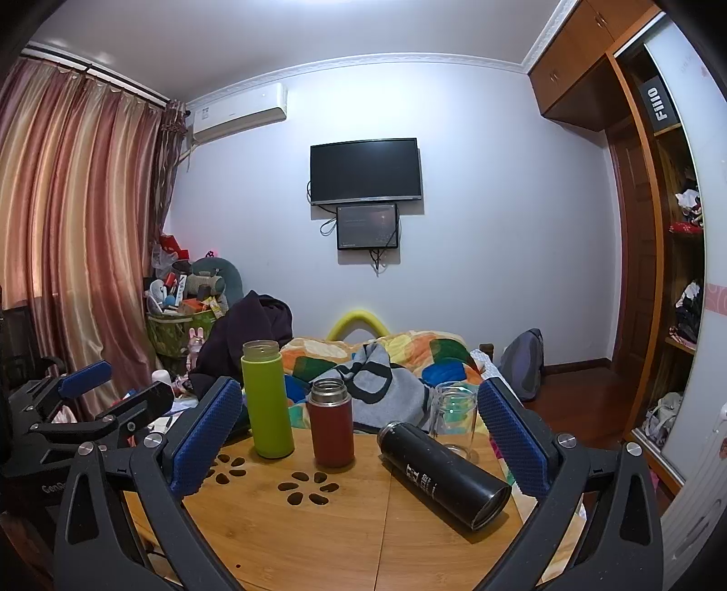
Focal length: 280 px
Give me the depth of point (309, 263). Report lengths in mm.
About 1945 millimeters.

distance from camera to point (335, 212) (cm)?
About 185.9 centimeters.

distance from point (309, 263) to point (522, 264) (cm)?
About 151.6 centimeters.

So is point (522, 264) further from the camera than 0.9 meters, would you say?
Yes.

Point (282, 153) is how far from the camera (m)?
About 1.840 meters.

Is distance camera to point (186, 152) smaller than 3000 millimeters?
Yes.

